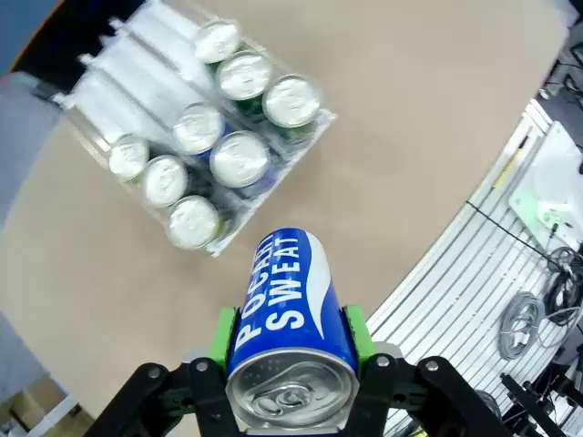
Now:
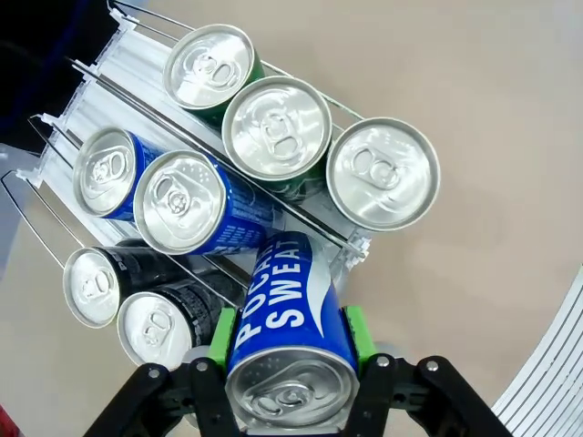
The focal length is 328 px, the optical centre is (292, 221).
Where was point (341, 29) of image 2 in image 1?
[305, 21]
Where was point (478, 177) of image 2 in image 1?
[385, 128]
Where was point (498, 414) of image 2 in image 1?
[397, 309]
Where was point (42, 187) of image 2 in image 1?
[73, 109]
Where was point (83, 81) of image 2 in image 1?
[116, 34]
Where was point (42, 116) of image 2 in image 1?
[83, 57]
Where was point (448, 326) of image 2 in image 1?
[354, 226]
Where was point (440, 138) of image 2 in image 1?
[360, 100]
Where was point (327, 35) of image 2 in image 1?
[295, 25]
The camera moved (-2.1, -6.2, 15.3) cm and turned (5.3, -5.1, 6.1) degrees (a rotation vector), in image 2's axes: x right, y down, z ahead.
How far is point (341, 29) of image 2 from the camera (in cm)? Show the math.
In image 1: (305, 21)
Lens distortion: too large to triangulate
Depth ≈ 28.7 cm
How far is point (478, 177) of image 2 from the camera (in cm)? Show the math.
In image 1: (385, 128)
Lens distortion: too large to triangulate
Depth ≈ 27.0 cm
